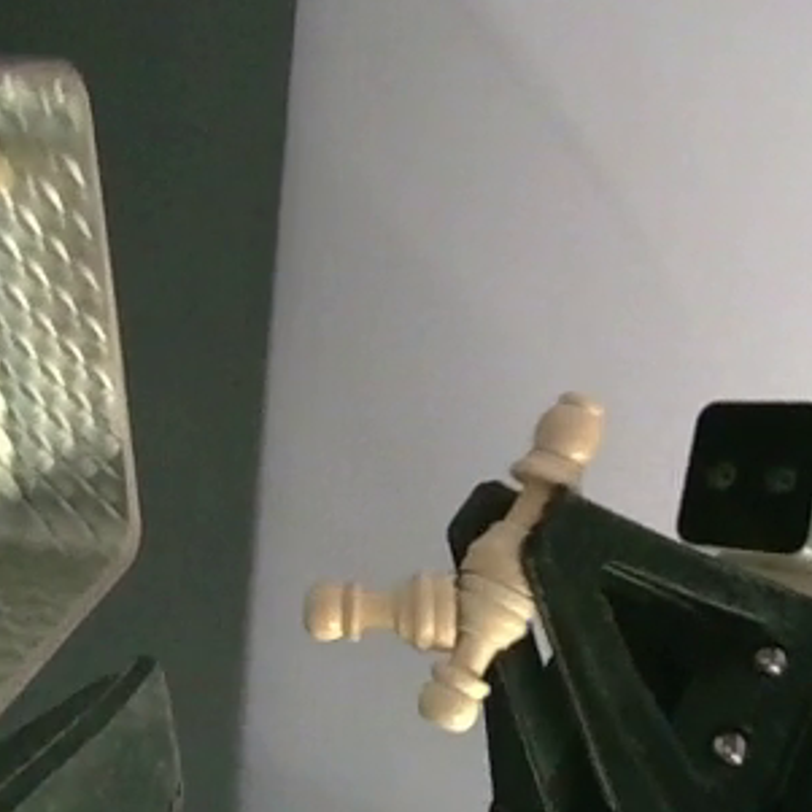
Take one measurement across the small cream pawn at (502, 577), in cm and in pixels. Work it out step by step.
Physical size: about 6.8 cm
Endpoints: (445, 726), (573, 394)
Size in pixels = sqrt((573 - 445)^2 + (726 - 394)^2) = 356 px
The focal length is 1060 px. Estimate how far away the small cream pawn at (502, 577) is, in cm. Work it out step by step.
Distance = focal length * physical size / size in pixels = 1060 * 6.8 / 356 = 20.2 cm
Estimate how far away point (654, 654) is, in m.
0.24
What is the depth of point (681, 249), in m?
0.66
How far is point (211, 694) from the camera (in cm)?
57.6
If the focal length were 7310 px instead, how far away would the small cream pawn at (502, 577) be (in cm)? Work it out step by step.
Distance = focal length * physical size / size in pixels = 7310 * 6.8 / 356 = 139.6 cm
